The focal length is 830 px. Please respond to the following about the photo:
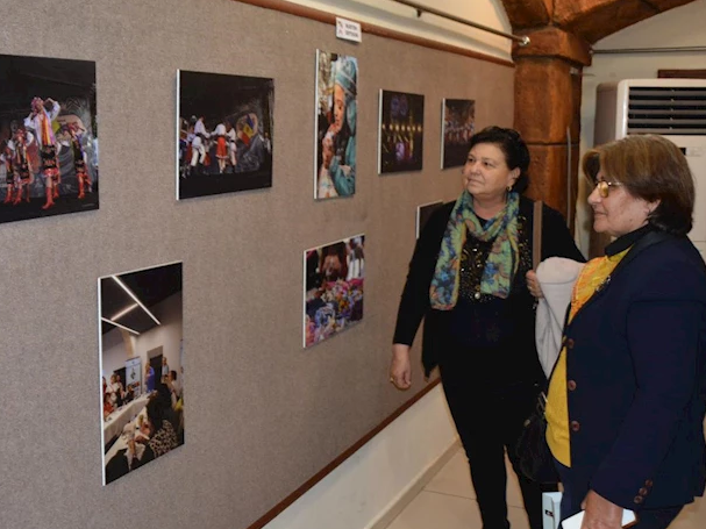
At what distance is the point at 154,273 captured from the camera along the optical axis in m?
1.76

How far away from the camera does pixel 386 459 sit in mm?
3215

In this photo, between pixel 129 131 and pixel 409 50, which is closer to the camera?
pixel 129 131

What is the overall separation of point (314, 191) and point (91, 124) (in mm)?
944

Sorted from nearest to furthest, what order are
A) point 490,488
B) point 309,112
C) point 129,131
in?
point 129,131 < point 309,112 < point 490,488

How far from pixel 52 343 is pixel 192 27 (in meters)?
0.75

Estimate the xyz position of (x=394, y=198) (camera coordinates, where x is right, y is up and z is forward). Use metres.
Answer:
(0.15, 0.24, 3.02)

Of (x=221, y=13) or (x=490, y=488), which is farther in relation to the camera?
(x=490, y=488)

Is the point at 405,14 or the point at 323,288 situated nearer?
the point at 323,288

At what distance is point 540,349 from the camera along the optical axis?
228 cm

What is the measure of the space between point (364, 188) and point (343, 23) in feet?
1.84

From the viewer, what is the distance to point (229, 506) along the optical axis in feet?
7.03

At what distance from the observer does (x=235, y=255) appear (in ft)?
6.75

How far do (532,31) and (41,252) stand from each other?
3.38 meters

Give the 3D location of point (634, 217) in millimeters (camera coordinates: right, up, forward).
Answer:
(574, 95, 1712)

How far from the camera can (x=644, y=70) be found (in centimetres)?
503

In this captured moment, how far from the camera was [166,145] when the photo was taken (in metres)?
1.76

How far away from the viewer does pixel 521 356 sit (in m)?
2.46

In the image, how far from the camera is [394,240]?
306cm

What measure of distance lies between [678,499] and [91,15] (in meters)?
1.46

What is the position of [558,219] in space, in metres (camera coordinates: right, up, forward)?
(0.61, 0.13, 2.48)

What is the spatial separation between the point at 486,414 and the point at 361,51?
1.20 m

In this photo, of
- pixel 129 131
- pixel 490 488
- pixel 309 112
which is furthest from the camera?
pixel 490 488
